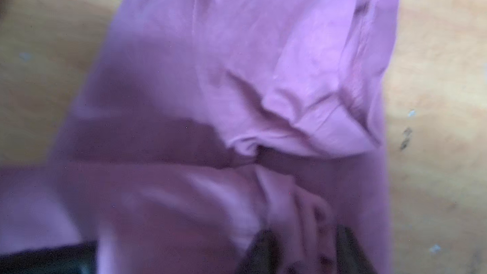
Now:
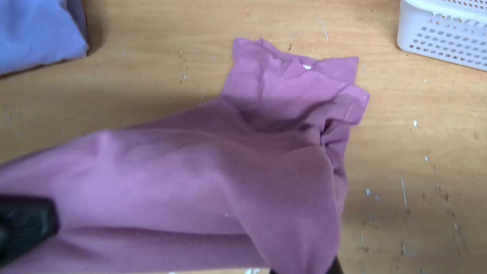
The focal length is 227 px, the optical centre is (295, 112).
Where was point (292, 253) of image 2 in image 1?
moved
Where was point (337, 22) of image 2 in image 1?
out of view
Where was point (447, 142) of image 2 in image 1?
out of view
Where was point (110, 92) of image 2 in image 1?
out of view
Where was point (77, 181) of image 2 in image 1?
out of view
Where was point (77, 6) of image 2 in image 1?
out of view
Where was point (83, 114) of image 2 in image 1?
out of view
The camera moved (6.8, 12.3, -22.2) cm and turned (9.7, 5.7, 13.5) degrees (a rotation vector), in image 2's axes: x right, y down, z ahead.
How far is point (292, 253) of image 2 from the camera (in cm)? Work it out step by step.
Same point in image 1: it moved, so can't triangulate
Depth: about 7.3 cm
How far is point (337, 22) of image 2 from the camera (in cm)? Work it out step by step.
Same point in image 1: out of view, so can't triangulate
Depth: about 39.2 cm
